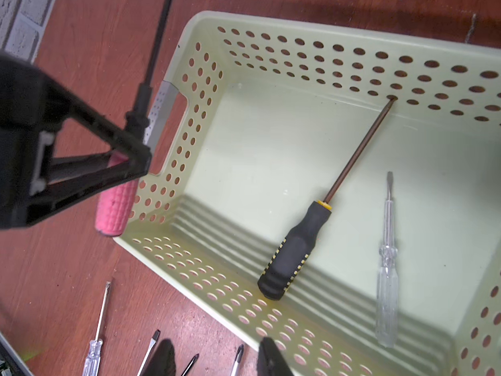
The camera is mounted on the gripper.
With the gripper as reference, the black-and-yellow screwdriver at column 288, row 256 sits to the right.
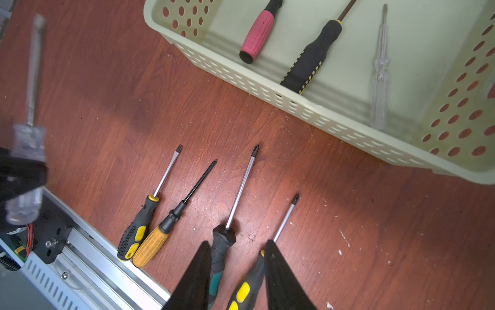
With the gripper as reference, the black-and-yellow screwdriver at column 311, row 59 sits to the right.
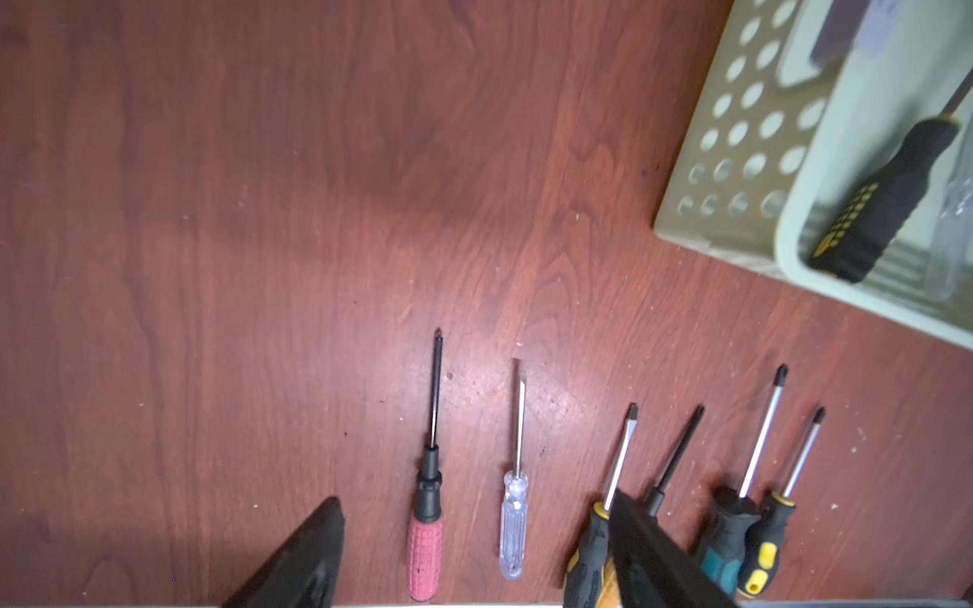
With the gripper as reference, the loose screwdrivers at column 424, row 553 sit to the left.
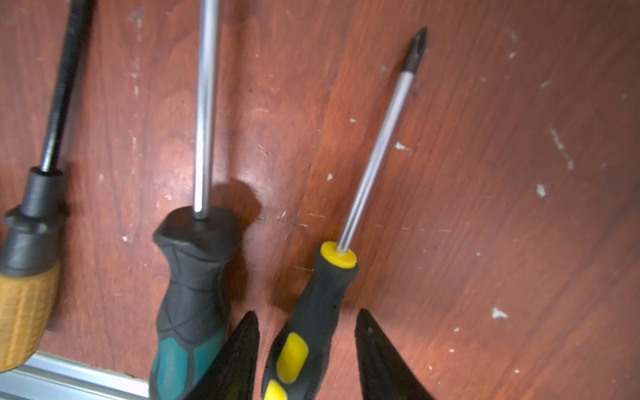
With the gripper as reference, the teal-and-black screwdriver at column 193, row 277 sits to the left.
